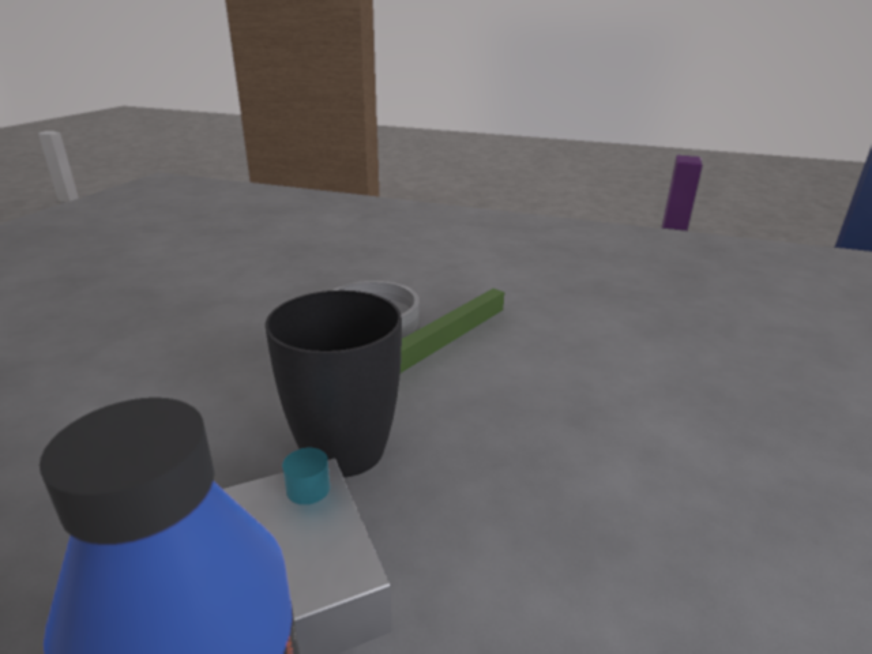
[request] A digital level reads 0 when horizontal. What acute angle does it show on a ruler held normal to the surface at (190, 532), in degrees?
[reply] 24
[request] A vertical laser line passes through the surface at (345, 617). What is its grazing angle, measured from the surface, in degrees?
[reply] 0
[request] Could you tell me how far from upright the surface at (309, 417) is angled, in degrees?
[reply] 7
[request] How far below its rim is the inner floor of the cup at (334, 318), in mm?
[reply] 82
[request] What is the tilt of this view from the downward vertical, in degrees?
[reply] 61
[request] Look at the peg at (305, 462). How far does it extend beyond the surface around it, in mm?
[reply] 16
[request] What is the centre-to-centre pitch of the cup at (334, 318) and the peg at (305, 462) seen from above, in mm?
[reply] 63
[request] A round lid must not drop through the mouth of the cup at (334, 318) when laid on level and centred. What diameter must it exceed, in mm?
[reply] 67
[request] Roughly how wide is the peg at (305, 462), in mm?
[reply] 21
